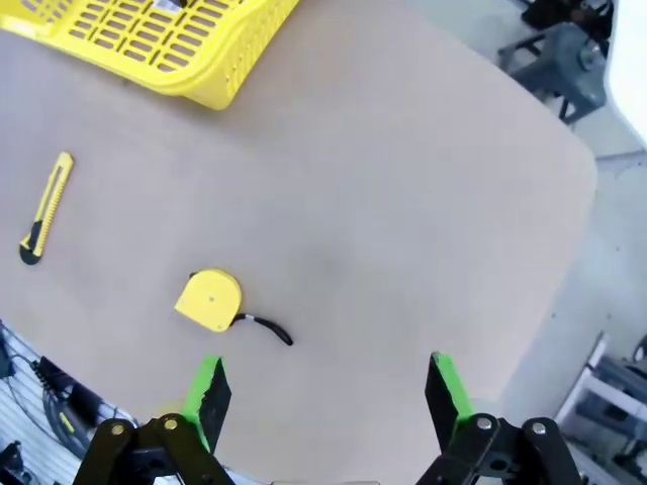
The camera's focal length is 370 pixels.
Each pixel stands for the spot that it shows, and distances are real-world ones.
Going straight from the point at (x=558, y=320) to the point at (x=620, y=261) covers 0.512 metres.
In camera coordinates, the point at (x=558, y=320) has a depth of 1.429 metres.
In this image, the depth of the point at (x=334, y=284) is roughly 0.386 metres.
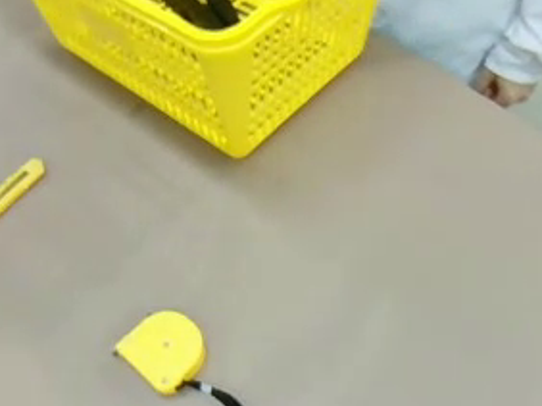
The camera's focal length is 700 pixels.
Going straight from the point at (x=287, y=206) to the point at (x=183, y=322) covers 0.146 metres.
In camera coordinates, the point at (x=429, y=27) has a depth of 0.763 metres.
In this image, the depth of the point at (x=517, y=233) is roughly 0.591 metres.
